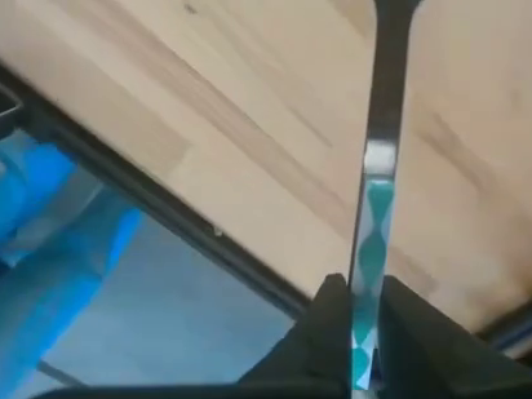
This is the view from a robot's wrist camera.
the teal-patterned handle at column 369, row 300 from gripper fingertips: 14 mm.
